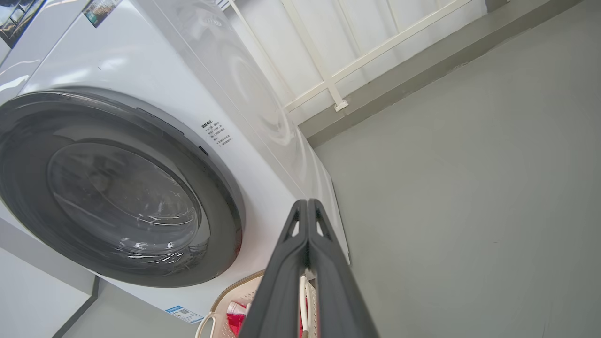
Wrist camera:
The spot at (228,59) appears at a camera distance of 0.52 meters.
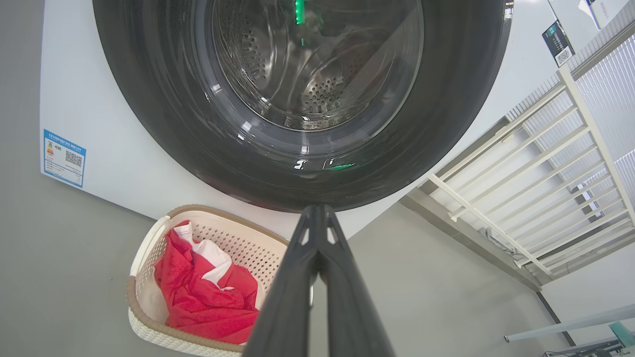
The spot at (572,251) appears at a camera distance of 2.17 meters.
